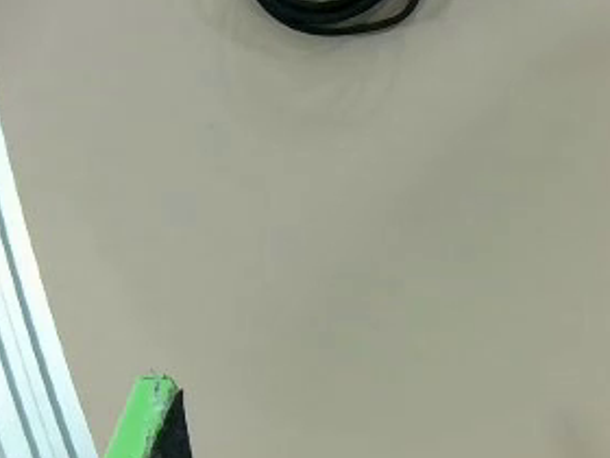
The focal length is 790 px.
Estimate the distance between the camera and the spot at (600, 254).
42.1 centimeters
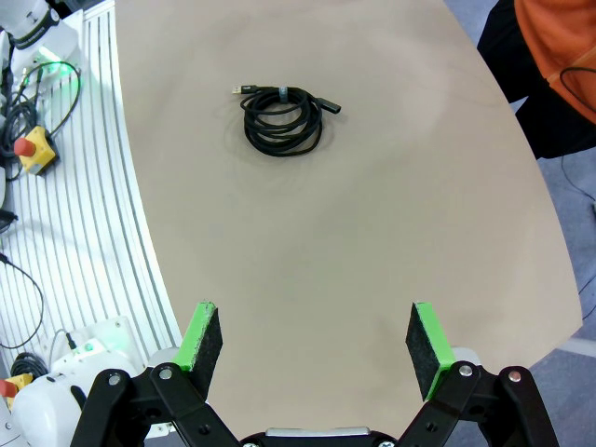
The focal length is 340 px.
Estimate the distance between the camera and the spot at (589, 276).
128.4 centimeters
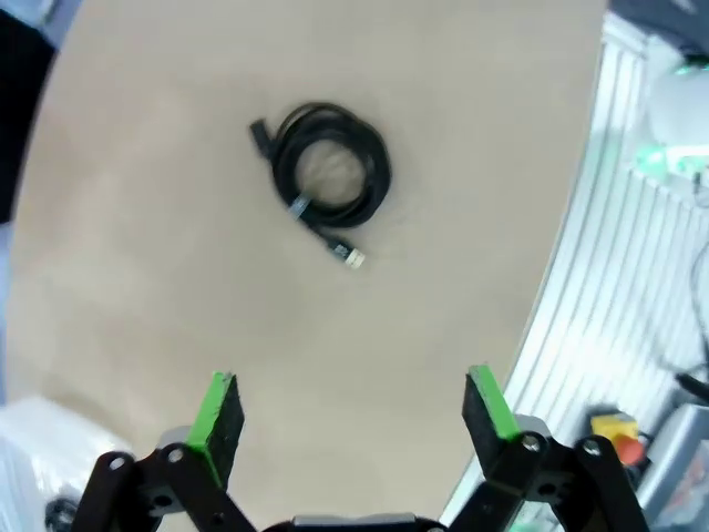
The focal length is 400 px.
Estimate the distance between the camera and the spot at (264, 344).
37.5 centimeters
